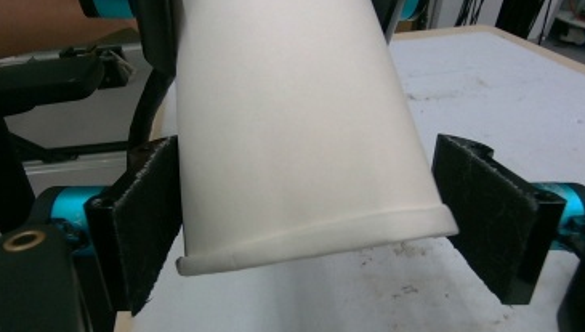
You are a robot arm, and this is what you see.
**Question:** What's the depth of point column 300, row 24 in this frame in m? Digits only.
**Answer:** 0.081

**Question:** What's the depth of point column 262, row 316 in this frame in m? Digits only.
**Answer:** 0.195

**Question:** What's the depth of point column 273, row 212 in this frame in m? Digits only.
**Answer:** 0.076

**Question:** What's the depth of point column 284, row 32 in this frame in m? Digits only.
**Answer:** 0.080

**Question:** What's the depth of point column 584, row 28 in this frame in m? Digits only.
**Answer:** 2.420

**Question:** What's the depth of point column 271, row 12 in this frame in m? Digits only.
**Answer:** 0.081

